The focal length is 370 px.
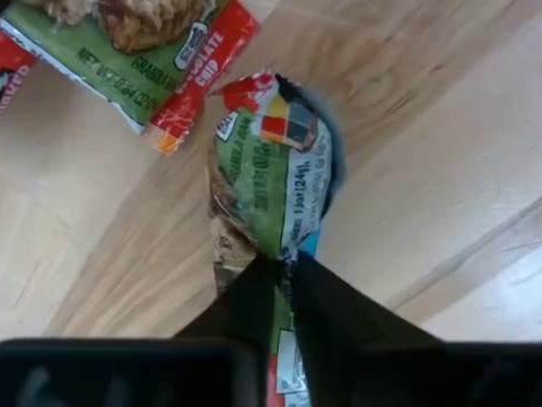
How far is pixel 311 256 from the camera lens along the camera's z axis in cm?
10.4

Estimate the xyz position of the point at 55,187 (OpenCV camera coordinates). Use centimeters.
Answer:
(-6.9, -0.5, 11.3)

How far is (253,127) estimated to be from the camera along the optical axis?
0.295 ft

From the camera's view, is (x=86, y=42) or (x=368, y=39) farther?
(x=368, y=39)

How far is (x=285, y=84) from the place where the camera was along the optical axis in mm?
90

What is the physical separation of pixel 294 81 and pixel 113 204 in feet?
0.222

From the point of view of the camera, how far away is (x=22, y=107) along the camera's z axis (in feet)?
0.333

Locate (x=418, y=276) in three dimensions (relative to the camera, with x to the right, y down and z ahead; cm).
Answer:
(4.8, 2.4, 12.3)

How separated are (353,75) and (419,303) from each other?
0.263ft

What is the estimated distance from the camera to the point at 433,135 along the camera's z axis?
10.2 centimetres

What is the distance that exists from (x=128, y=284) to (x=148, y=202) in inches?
1.40

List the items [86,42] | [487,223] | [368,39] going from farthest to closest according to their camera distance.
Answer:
[487,223] > [368,39] > [86,42]

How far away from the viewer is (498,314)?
128 mm

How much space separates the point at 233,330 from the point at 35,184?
91 mm

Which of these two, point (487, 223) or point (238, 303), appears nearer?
point (238, 303)

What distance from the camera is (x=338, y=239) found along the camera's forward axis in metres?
0.118

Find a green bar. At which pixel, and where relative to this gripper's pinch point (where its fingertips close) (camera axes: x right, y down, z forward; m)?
(271, 170), offset (-0.004, -0.029, -0.017)

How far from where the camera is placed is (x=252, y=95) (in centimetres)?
8.9
